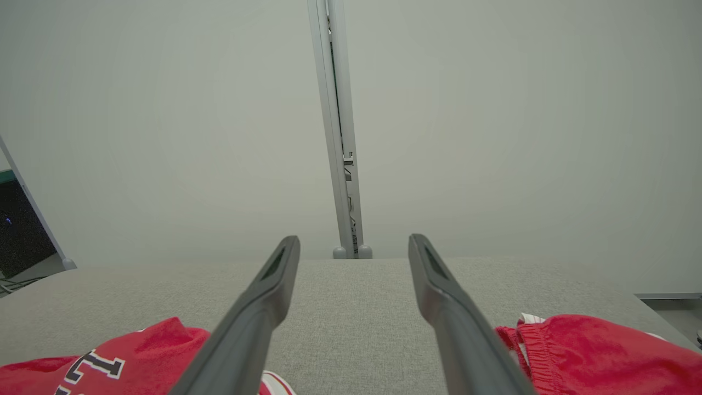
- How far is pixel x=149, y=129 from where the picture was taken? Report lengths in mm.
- 686 millimetres.
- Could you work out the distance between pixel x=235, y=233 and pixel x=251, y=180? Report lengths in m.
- 0.173 metres.
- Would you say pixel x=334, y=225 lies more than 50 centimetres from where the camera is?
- Yes.
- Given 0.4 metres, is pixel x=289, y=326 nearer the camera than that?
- Yes.
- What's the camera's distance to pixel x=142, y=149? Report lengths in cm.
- 70.7 centimetres.
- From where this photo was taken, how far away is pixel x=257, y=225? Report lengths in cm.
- 75.6 centimetres.
